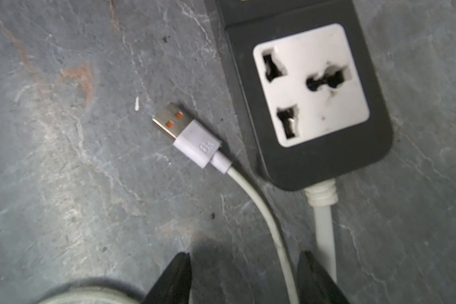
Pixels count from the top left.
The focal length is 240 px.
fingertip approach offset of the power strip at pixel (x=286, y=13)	3 cm
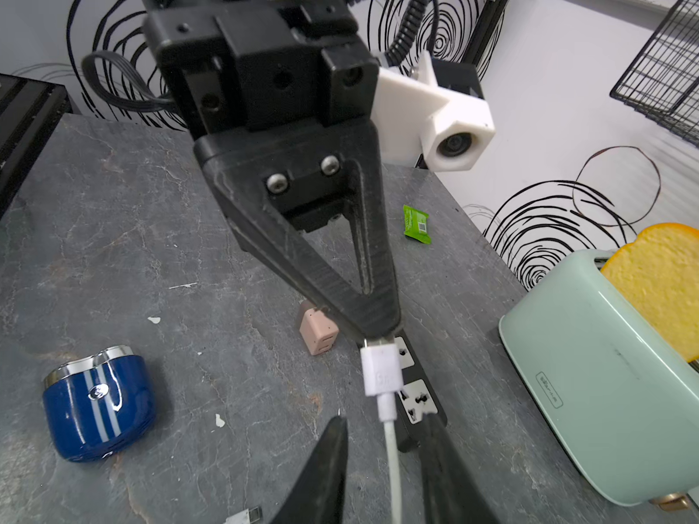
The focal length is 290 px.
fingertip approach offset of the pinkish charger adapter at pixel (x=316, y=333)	17 cm
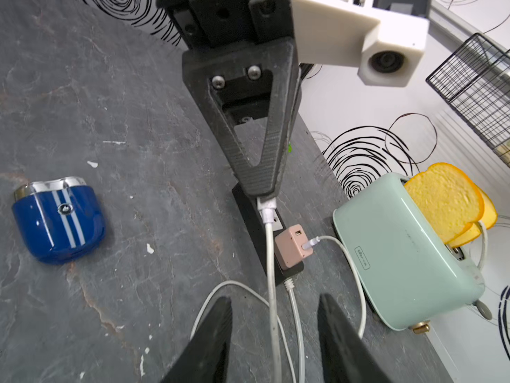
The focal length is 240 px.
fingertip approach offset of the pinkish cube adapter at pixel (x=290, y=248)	17 cm
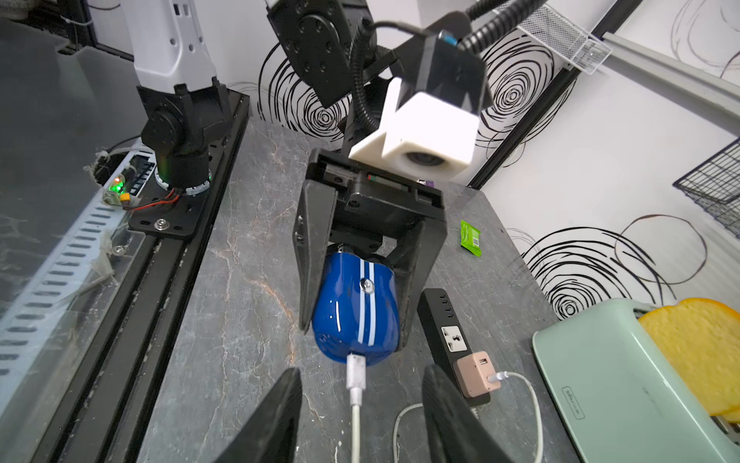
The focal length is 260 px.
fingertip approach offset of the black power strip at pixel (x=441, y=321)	24 cm
